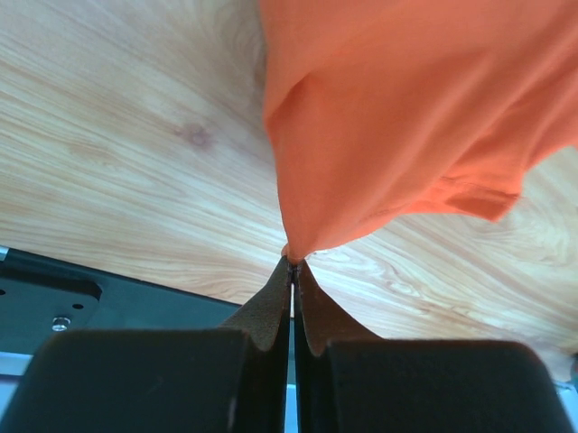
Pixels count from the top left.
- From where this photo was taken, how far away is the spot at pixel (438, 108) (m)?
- 0.148 m
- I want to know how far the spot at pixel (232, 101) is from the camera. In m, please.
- 0.145 m
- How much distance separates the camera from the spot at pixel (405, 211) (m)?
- 0.200 m
